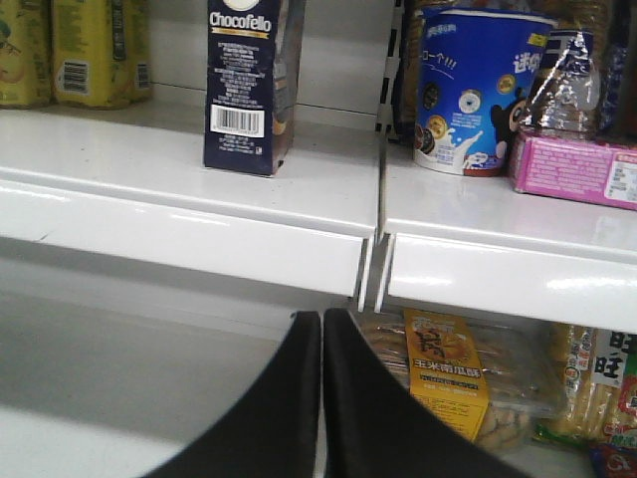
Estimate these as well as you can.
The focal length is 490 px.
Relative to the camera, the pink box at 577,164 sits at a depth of 0.295 m.
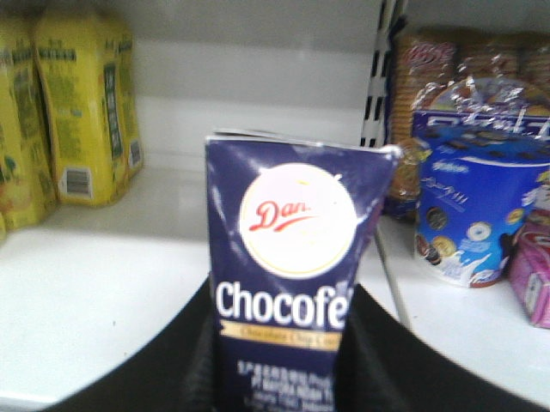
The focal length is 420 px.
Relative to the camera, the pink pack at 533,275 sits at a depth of 0.290 m.
